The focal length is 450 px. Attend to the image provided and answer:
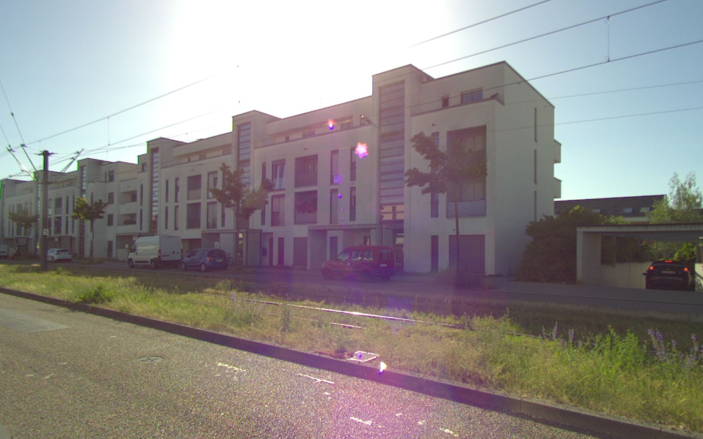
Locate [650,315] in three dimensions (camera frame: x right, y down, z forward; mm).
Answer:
(6910, 2172, 10579)

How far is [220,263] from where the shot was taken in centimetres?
3027

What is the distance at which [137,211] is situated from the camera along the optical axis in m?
54.7

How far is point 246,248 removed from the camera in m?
34.4

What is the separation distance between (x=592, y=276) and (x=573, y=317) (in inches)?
499

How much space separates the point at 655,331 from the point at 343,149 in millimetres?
26395

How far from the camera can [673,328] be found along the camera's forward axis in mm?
8899

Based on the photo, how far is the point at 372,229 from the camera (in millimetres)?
27452

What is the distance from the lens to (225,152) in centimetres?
4584

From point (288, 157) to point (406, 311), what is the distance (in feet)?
90.9

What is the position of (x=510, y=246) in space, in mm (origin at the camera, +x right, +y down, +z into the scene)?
(9532, 1627, 27401)

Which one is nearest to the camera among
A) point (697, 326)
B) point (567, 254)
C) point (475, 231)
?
point (697, 326)

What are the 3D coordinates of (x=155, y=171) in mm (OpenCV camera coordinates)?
(-22184, -5284, 51148)

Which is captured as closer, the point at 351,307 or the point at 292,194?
the point at 351,307

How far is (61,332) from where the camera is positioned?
7.57 metres

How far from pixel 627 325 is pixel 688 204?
51108 millimetres

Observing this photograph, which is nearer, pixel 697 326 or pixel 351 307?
pixel 697 326

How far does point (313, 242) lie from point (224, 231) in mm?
14191

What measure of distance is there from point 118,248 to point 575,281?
4366 cm

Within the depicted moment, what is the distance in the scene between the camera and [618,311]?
11008mm

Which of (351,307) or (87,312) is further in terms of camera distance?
(351,307)

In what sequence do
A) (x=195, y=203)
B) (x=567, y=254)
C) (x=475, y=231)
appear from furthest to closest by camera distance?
(x=195, y=203) > (x=475, y=231) > (x=567, y=254)

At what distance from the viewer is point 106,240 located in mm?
59375
